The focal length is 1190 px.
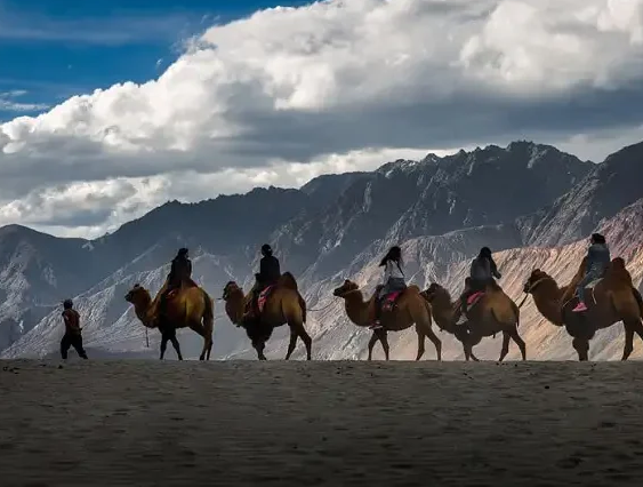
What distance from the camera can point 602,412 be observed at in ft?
41.8

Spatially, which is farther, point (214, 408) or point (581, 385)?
point (581, 385)

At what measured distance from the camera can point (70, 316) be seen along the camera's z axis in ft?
97.2

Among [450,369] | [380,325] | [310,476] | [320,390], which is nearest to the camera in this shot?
[310,476]

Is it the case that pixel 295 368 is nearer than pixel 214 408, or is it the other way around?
pixel 214 408

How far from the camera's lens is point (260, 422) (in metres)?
11.7

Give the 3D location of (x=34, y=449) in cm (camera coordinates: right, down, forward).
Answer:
(-228, 164, 949)

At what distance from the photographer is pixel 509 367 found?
21392 mm

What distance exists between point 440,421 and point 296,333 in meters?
17.0

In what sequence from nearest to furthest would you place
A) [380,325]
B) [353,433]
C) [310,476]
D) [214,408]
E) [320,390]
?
[310,476] → [353,433] → [214,408] → [320,390] → [380,325]

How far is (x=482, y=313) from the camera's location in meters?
29.5

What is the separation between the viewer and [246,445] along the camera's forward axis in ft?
32.4

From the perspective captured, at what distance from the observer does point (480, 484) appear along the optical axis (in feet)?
25.6

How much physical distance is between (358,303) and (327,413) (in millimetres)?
18778

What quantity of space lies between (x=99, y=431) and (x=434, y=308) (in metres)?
24.0

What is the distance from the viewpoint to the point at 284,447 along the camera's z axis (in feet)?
31.9

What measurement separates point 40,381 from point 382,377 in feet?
16.9

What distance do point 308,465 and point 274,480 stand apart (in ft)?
2.44

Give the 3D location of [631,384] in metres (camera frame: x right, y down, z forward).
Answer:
(4.28, 1.95, 16.55)

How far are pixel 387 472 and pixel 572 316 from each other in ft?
62.9

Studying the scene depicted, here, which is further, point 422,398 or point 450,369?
point 450,369

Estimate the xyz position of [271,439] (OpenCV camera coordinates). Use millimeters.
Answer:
(-432, 1684, 10279)

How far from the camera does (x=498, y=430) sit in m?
11.0
